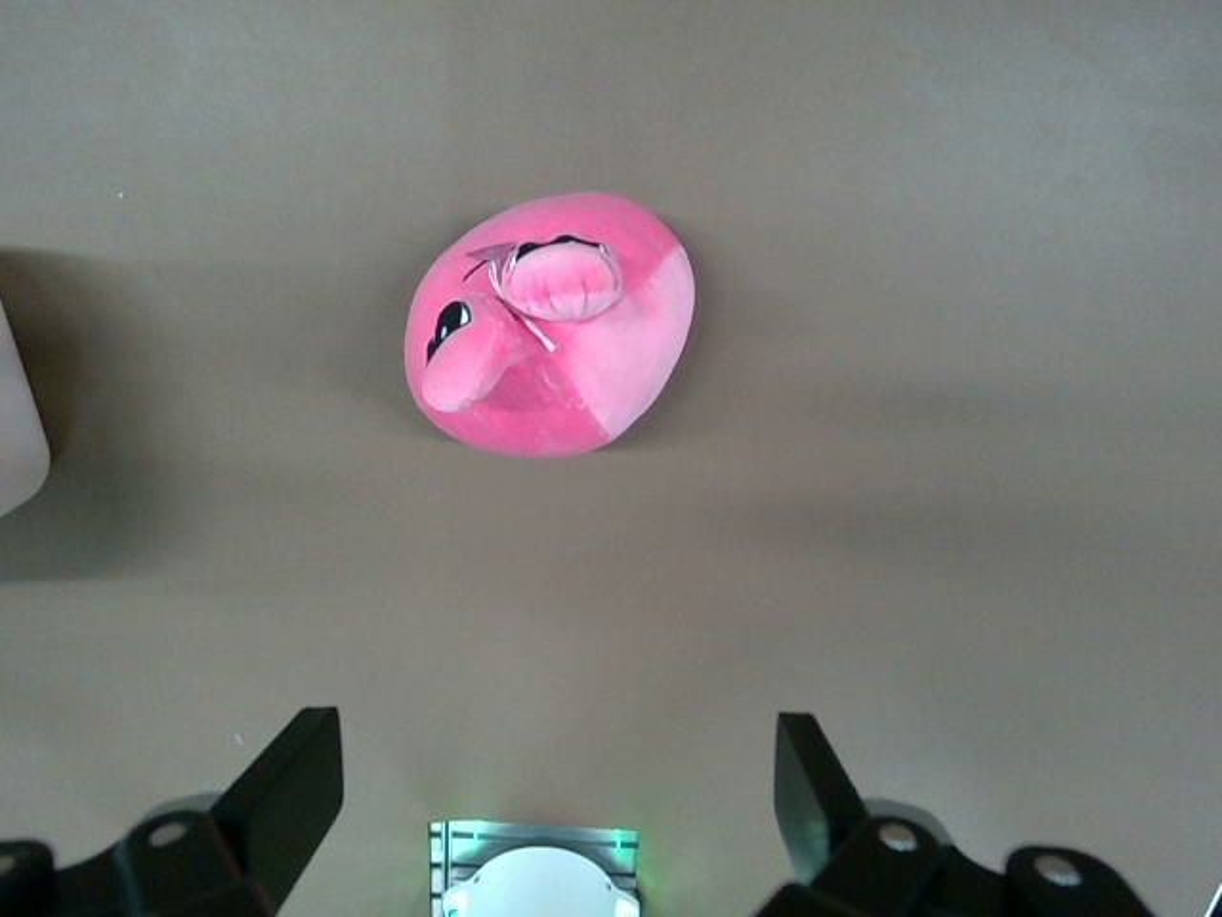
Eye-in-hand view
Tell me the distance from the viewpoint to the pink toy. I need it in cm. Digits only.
37.3
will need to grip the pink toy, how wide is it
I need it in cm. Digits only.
16.4
